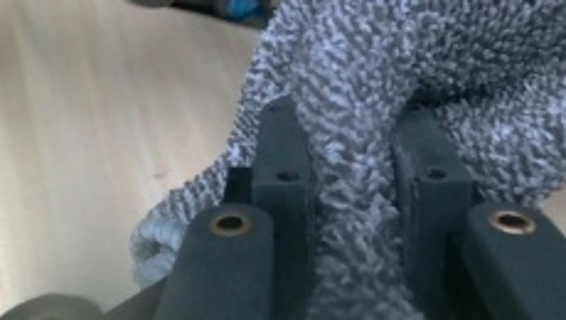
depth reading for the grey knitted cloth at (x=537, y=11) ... 0.09 metres.
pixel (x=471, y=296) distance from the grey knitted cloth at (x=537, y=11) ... 0.05 metres.
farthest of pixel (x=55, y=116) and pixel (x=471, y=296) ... Pixel (x=55, y=116).
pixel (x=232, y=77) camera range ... 0.22 metres.
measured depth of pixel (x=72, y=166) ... 0.21 metres.
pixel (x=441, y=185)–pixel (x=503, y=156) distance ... 0.02 metres.
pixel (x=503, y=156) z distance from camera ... 0.09 metres.
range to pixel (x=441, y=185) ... 0.08 metres.
